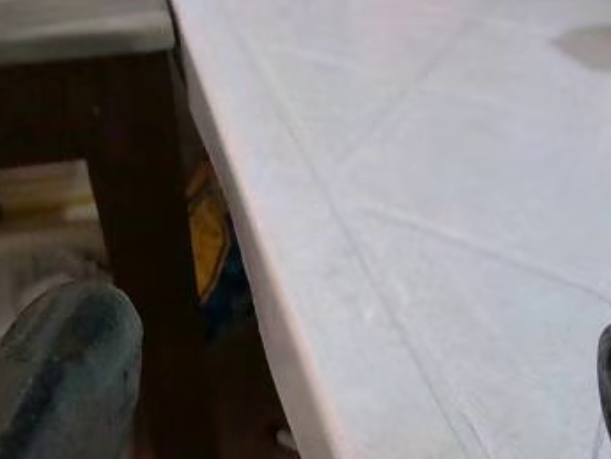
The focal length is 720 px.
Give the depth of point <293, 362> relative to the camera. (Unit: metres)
About 0.207 metres.

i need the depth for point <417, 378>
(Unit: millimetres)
Around 183 millimetres.

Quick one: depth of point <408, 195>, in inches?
About 10.3 inches from the camera.

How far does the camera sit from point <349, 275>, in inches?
Roughly 8.7 inches from the viewpoint.

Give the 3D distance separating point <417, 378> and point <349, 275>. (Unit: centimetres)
I'd say 4.7 centimetres.

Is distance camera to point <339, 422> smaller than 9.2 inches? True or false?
true

